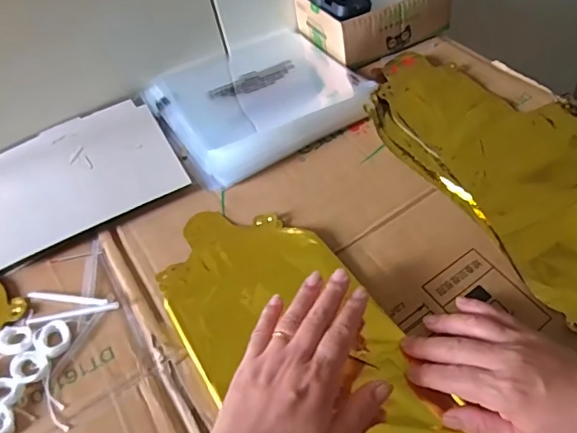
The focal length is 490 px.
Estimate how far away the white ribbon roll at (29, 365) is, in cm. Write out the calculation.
Edge pixels: (9, 367), (49, 367)
Real size ≈ 3.2 cm
Size in the image = 49 − 9 = 40 px
Depth = focal length × real size / size in the image = 490 × 3.2 / 40 = 39.2 cm
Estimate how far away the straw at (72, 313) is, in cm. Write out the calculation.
Edge pixels: (25, 323), (118, 304)
Real size ≈ 8.2 cm
Size in the image = √((118 − 25)² + (323 − 304)²) = 95 px
Depth = focal length × real size / size in the image = 490 × 8.2 / 95 = 42.3 cm
